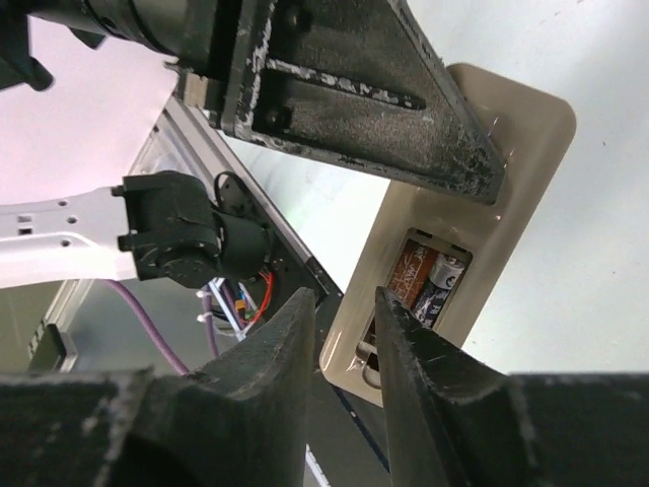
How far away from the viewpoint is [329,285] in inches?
16.04

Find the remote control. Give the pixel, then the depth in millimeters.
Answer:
[512, 152], 131 millimeters

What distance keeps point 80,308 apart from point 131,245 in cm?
47.3

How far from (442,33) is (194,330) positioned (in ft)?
1.348

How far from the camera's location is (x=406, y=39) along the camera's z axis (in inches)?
4.94

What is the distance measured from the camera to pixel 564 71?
0.983ft

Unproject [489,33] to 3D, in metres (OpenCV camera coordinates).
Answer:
(0.131, -0.167, 0.340)

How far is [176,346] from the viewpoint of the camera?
0.541 meters

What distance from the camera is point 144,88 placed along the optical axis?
2.018 ft

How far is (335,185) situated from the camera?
1.377 feet

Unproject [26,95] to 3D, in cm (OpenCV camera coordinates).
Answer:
(-36.2, -18.0, 54.6)

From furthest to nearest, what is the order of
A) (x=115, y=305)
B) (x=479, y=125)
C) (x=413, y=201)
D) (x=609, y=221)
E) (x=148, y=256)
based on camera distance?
(x=115, y=305), (x=148, y=256), (x=609, y=221), (x=413, y=201), (x=479, y=125)

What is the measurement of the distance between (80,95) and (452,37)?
477 millimetres

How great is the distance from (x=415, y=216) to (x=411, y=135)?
0.028 m

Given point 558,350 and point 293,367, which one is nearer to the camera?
point 293,367

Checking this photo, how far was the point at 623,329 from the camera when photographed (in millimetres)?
257

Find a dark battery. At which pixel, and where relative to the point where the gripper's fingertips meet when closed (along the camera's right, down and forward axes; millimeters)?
(436, 285), offset (31, -3, -2)

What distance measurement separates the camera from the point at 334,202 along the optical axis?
417 millimetres

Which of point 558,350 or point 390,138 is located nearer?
point 390,138
